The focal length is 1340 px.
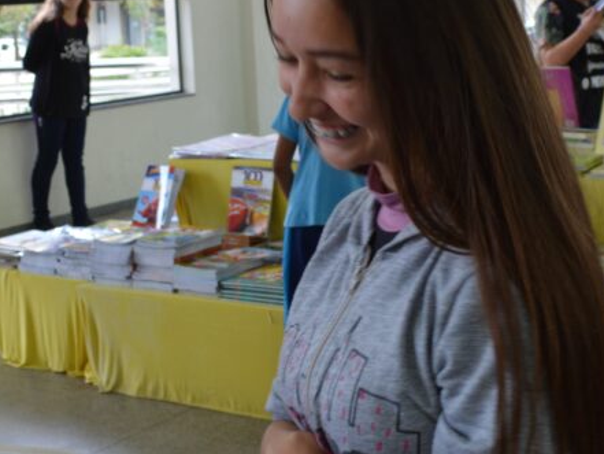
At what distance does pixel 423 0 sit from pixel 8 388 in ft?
14.1

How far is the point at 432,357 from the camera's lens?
1069 mm

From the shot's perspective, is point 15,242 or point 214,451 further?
point 15,242

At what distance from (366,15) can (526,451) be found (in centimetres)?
36

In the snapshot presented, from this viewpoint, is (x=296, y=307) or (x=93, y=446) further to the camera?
(x=93, y=446)

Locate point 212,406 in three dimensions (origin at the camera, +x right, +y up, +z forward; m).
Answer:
(-0.32, -0.65, 4.79)

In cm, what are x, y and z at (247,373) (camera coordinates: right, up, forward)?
(-19, -51, 467)

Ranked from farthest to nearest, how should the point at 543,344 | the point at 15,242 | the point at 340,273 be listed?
the point at 15,242, the point at 340,273, the point at 543,344

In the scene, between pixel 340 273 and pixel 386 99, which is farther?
pixel 340 273

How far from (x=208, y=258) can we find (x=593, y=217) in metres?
3.78

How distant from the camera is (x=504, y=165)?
1.04 m

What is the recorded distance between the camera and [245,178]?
5697mm

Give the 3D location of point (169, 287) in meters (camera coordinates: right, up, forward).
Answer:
(-0.49, -0.22, 4.86)

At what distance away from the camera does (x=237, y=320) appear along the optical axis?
465 cm

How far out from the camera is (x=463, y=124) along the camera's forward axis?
103 cm

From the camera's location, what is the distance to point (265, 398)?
4.56 metres

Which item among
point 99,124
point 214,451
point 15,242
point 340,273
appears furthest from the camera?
point 99,124

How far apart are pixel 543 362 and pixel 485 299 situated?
0.07 m

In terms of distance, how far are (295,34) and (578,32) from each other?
4.62 meters

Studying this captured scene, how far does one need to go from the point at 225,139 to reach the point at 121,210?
8.36 feet

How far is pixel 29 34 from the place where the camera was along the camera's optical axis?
316 inches

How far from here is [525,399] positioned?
1.02 m

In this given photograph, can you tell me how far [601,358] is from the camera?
1.06m
